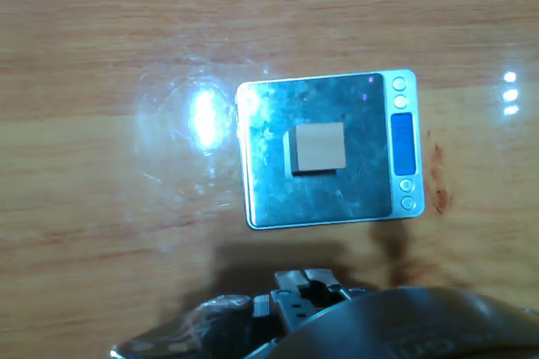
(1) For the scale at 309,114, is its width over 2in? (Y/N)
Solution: Y
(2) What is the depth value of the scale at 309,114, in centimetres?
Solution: 31.6
